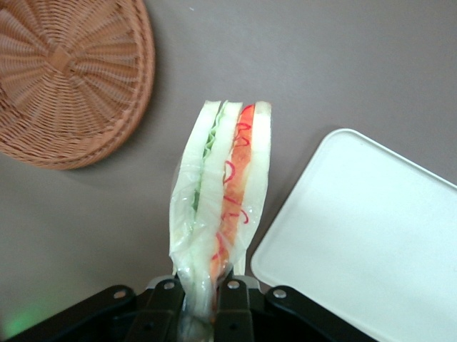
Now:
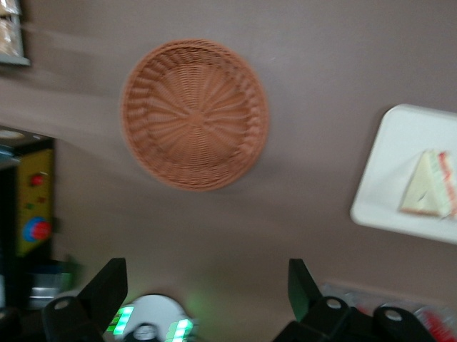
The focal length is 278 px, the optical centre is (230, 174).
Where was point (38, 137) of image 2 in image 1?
out of view
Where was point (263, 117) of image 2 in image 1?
[143, 83]
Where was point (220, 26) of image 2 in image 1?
out of view
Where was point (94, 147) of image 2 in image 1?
out of view
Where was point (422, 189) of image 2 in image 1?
[350, 257]
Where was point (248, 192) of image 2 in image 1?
[116, 192]
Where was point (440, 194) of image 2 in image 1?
[372, 271]
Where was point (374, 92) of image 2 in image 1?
[318, 102]
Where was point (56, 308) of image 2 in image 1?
on the gripper
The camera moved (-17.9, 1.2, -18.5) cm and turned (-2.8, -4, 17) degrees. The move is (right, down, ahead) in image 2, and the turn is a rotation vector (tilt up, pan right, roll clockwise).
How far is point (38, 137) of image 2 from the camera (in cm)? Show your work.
Match in image 1: out of view, so can't triangulate
Depth by eye ≈ 60.4 cm
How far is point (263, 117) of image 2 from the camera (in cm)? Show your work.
Match in image 1: (143, 83)
Lens distortion: small
With the camera's turn undone = (143, 83) rotated by (2.8, 4, -17) degrees = (138, 97)
Parallax in x = 138 - 263 = -125 px
Pixels from centre = 138 - 230 = -92 px
Depth = (focal length · move right - pixels from centre · move ahead) / parallax = (278 · (-17.9) - (-92) · (-18.5)) / (-125) = (-4976.2 - 1702) / (-125) = -6678.2 / (-125) = 53.4 cm
